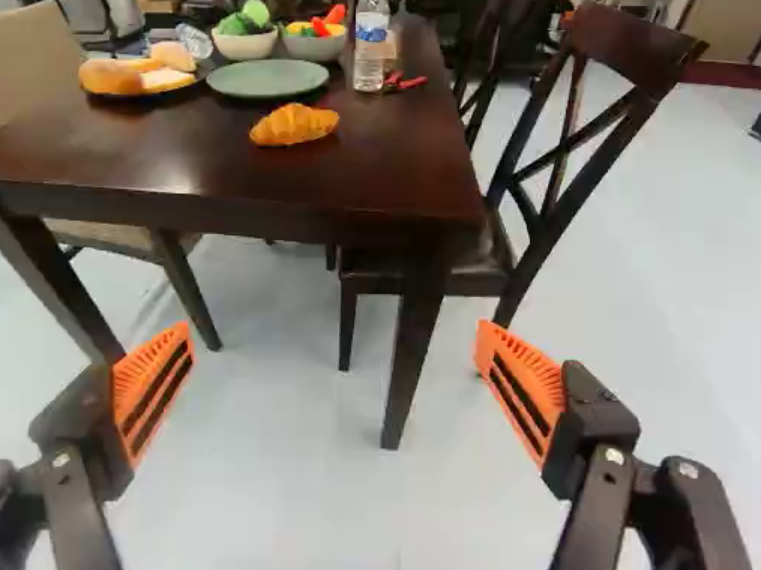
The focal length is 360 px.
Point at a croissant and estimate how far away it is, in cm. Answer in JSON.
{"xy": [293, 125], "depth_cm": 52.2}
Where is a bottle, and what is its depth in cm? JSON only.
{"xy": [371, 33], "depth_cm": 64.9}
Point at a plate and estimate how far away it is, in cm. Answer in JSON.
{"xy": [267, 78], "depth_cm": 77.1}
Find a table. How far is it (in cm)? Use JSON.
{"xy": [125, 153], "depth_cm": 51.4}
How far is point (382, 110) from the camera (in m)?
0.647
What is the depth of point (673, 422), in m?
0.911
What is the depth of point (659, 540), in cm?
9.8
